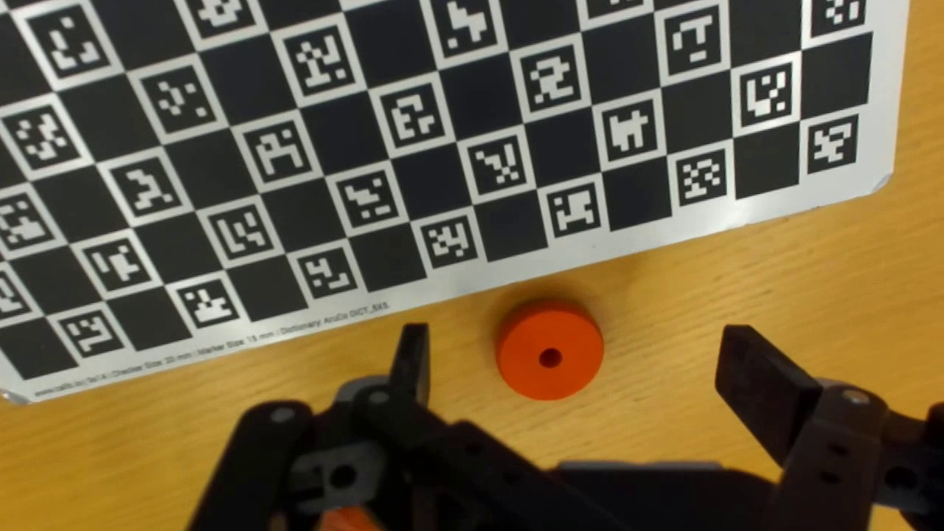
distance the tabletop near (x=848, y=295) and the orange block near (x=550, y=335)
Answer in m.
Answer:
approx. 0.109 metres
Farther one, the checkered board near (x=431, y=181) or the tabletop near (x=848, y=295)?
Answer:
the tabletop
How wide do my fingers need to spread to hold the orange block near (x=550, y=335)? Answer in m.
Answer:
approx. 0.037 metres
